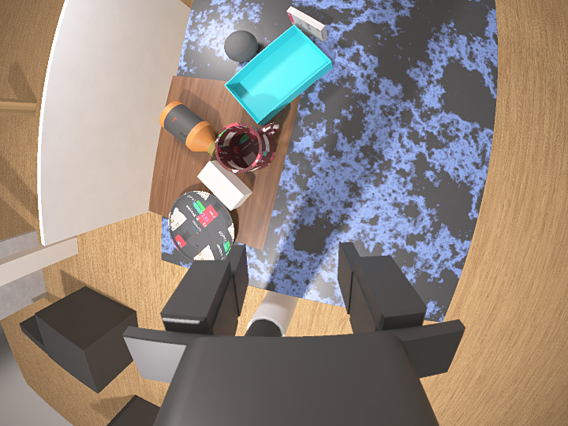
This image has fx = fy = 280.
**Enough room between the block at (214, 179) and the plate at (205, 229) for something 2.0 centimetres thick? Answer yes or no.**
no

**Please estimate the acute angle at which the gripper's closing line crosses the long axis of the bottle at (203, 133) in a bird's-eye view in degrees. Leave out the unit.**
39

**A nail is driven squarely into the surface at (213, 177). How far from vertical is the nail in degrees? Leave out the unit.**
0

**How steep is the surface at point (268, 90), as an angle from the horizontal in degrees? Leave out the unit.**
0

